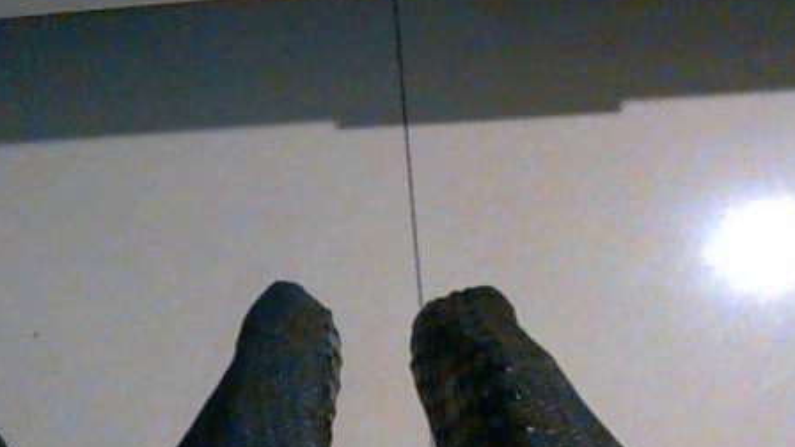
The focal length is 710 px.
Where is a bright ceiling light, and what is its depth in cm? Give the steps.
Position in the image: (767, 245)
Opposite edges: (741, 294), (794, 200)
Apparent size = √((794 - 741)² + (294 - 200)²) = 108 px
Real size ≈ 10.6 cm
Distance from the camera = focal length × real size / apparent size = 710 × 10.6 / 108 = 69.7 cm
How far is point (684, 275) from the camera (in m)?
0.665
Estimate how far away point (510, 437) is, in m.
0.068
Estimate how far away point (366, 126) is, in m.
0.687
